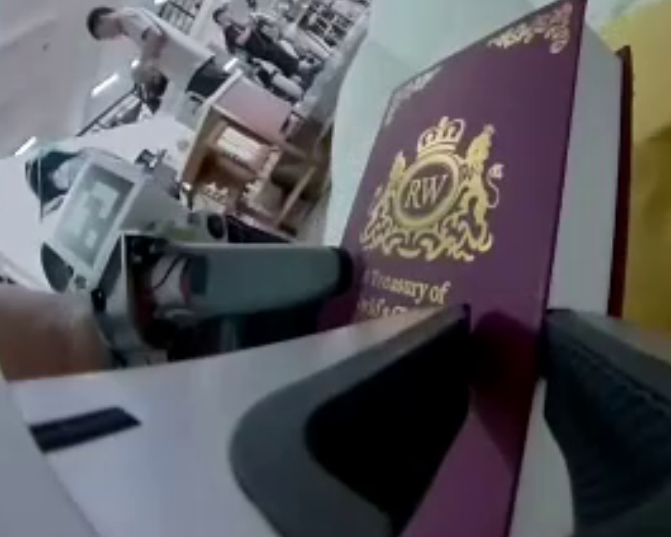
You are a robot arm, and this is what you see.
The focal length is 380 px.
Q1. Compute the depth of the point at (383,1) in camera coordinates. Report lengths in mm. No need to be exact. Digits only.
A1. 488

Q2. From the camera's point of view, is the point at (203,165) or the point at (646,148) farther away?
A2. point at (203,165)

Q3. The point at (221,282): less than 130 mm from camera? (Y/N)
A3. N

